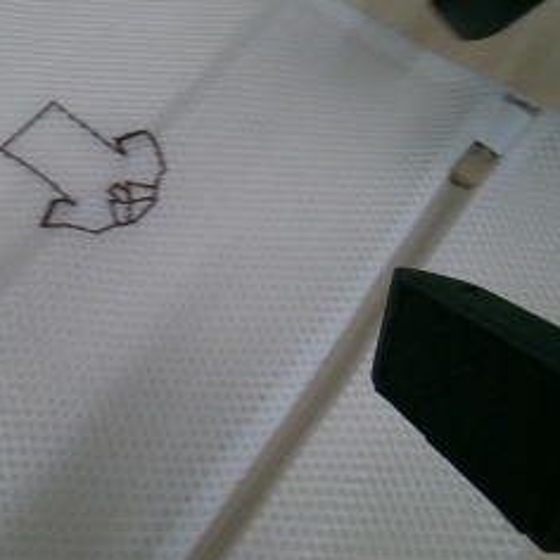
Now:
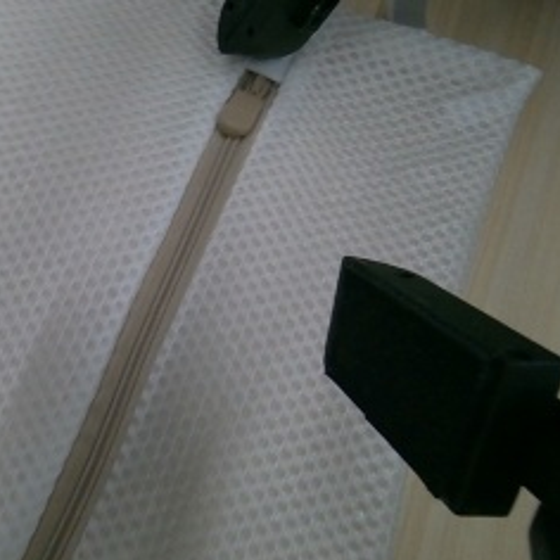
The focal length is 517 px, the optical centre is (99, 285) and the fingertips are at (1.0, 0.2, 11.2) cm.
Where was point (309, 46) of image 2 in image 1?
[527, 133]
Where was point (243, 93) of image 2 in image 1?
[474, 156]
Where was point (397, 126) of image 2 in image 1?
out of view
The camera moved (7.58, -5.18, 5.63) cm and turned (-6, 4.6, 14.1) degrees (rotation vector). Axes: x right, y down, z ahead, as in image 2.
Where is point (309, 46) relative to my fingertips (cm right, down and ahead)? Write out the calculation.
In image 1: (527, 133)
Lens distortion: small
Without the rotation = (527, 133) rotated by (6, -4.6, -14.1) degrees = (425, -12)
Disparity in x = 425 - 309 = 116 px
Pixels from centre = 425 - 99 = 326 px
Depth = (focal length × move right - pixels from centre × move ahead) / disparity = (517 × 7.58 - 326 × 5.63) / 116 = (3918.86 - 1835.38) / 116 = 2083.48 / 116 = 18.0 cm
Right of the camera = (x - centre x) × depth / focal length = (309 - 99) × 18.0 / 517 = 7.3 cm
Down from the camera = (y - centre y) × depth / focal length = (46 - 285) × 18.0 / 517 = -8.3 cm
From the fingertips = (right, down, depth) - fingertips = (7.3, -8.3, 18.0) - (1.0, 0.2, 11.2) = (6.3, -8.5, 6.8) cm
If I closed now, would that point be between the fingertips? no
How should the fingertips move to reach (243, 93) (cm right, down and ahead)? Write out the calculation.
In image 1: (474, 156)
Lens distortion: small
Without the rotation = (474, 156) rotated by (6, -4.6, -14.1) degrees = (380, 23)
Disparity in x = 380 - 243 = 137 px
Pixels from centre = 380 - 99 = 281 px
Depth = (focal length × move right - pixels from centre × move ahead) / disparity = (517 × 7.58 - 281 × 5.63) / 137 = (3918.86 - 1582.03) / 137 = 2336.83 / 137 = 17.1 cm
Right of the camera = (x - centre x) × depth / focal length = (243 - 99) × 17.1 / 517 = 4.8 cm
Down from the camera = (y - centre y) × depth / focal length = (93 - 285) × 17.1 / 517 = -6.4 cm
From the fingertips = (right, down, depth) - fingertips = (4.8, -6.4, 17.1) - (1.0, 0.2, 11.2) = (3.8, -6.6, 5.9) cm
If I closed now, would that point be between the fingertips? no
